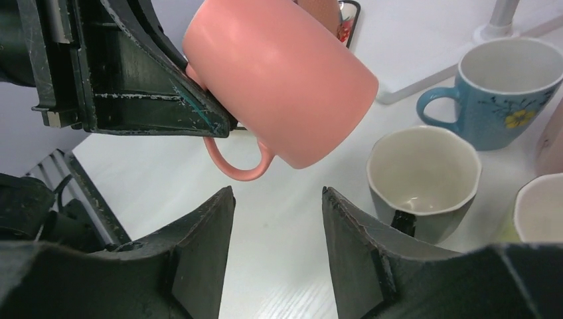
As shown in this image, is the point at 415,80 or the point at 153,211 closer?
the point at 415,80

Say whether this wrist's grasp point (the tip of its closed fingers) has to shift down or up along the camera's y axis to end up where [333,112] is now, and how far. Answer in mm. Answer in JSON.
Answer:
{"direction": "up", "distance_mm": 42}

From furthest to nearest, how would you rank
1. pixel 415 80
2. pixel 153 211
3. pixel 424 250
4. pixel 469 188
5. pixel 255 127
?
pixel 153 211
pixel 415 80
pixel 469 188
pixel 255 127
pixel 424 250

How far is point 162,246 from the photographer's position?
0.07 meters

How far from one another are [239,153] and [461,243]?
0.31 m

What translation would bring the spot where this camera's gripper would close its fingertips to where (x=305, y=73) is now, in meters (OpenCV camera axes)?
(0.015, -0.062, 0.000)

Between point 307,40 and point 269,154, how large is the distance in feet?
0.25

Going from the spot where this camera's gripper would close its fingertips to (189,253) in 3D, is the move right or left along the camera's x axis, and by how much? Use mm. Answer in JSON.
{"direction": "left", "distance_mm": 23}

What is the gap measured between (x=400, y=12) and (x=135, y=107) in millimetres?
528

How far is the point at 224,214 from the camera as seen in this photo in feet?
0.40

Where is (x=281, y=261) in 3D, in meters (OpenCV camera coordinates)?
(0.001, 0.117, 0.333)

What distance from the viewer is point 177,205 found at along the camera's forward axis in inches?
17.03

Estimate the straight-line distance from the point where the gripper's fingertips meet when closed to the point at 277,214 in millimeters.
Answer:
227

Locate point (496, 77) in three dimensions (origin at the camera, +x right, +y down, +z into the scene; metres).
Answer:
(0.232, -0.089, 0.303)

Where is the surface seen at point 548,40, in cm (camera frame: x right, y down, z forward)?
(36.8, -16.5, 39.2)

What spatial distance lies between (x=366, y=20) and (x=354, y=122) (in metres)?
0.48

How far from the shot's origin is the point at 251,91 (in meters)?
0.16

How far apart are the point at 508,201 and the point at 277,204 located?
25.4cm

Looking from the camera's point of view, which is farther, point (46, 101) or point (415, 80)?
point (415, 80)

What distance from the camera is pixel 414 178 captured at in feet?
0.96

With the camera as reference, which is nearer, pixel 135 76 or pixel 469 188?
pixel 135 76

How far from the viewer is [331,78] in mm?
152

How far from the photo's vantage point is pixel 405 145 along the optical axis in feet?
0.84

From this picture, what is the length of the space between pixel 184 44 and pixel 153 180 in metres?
0.37

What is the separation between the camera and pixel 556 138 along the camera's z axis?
0.24m

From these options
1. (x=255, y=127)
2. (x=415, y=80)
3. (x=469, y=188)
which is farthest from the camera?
(x=415, y=80)

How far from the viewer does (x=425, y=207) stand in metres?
0.31
